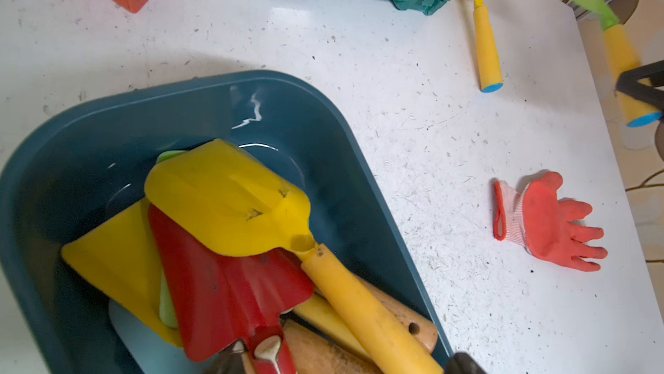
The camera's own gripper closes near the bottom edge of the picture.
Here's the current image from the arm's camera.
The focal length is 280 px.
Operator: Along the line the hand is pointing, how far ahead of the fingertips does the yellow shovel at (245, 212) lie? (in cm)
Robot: ~7.4 cm
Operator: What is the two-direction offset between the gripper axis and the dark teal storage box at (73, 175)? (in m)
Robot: Left: 0.126 m / up: 0.040 m
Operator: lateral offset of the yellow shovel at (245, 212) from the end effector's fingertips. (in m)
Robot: Left: 0.054 m
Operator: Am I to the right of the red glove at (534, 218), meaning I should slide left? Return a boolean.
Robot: False
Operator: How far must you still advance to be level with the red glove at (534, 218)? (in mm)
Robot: ~255 mm
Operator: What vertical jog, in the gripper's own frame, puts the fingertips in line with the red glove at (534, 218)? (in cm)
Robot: Down: 9.0 cm
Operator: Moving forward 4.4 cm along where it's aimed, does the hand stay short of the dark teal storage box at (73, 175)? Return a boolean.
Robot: True
